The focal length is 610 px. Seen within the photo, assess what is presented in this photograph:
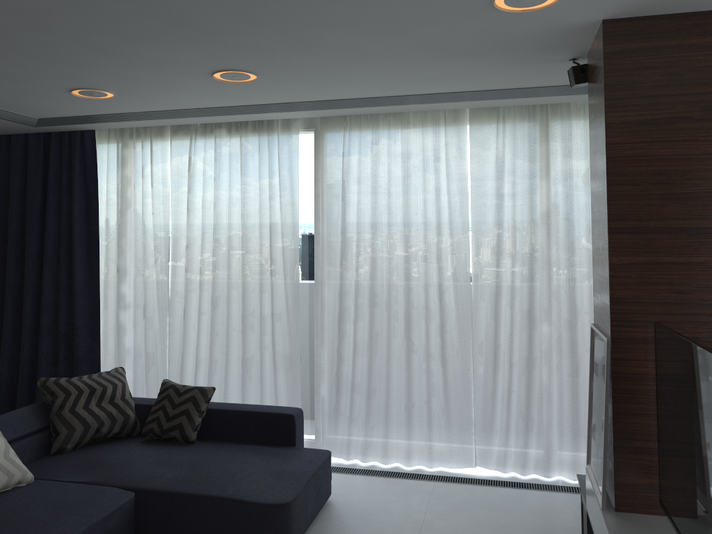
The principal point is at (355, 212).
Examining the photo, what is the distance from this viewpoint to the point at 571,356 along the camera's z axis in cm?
413

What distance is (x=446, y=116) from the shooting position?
14.5ft

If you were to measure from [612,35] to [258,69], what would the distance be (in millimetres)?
1782

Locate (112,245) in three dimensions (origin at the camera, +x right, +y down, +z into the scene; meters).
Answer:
(-2.03, 0.27, 5.12)

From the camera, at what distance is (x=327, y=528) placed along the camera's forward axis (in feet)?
11.4

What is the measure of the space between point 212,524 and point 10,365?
2973 millimetres

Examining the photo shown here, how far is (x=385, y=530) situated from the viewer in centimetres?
344

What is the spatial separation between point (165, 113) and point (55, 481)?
2456mm

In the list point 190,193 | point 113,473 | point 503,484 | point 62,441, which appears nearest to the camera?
point 113,473

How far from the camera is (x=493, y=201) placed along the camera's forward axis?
14.3 ft

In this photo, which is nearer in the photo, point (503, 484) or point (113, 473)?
point (113, 473)

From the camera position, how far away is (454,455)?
4308 mm

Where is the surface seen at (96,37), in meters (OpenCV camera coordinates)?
(-1.18, -0.80, 2.80)

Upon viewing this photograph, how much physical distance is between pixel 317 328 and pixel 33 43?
2.78 meters

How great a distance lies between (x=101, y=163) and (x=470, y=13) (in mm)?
3715

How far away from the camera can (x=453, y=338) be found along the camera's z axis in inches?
172

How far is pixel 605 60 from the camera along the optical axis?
8.54 feet

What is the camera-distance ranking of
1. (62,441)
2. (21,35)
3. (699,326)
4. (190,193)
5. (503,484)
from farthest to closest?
(190,193) > (503,484) > (62,441) > (21,35) > (699,326)

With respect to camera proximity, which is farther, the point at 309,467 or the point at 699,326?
the point at 309,467

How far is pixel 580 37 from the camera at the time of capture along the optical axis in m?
2.85

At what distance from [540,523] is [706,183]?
85.8 inches

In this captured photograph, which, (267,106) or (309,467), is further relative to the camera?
(267,106)

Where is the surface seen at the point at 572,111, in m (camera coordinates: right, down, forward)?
(1.50, -0.70, 4.26)
